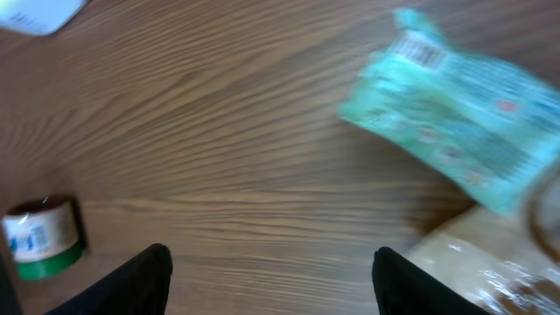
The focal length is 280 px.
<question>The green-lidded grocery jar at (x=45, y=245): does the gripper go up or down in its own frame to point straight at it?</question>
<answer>Down</answer>
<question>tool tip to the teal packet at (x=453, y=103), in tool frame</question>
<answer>107 millimetres right / 29 millimetres up / 98 millimetres forward</answer>
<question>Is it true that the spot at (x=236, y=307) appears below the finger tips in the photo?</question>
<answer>Yes</answer>
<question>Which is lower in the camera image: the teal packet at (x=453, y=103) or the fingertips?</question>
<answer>The fingertips</answer>
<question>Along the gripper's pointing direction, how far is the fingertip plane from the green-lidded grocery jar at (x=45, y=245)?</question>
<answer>About 192 millimetres</answer>
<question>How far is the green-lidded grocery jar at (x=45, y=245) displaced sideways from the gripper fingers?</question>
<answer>284 millimetres left</answer>
